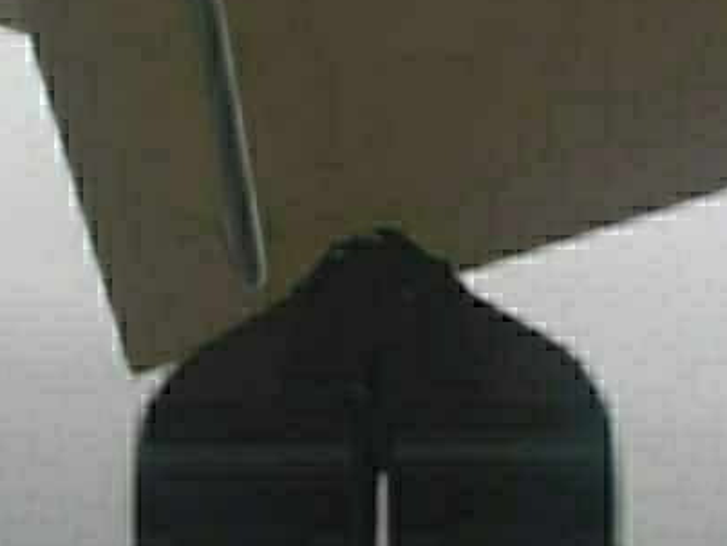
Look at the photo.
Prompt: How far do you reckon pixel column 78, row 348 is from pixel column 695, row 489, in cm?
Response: About 35 centimeters.

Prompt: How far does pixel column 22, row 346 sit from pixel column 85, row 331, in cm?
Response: About 4 centimeters.

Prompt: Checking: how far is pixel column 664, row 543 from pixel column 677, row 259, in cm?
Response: About 19 centimeters.

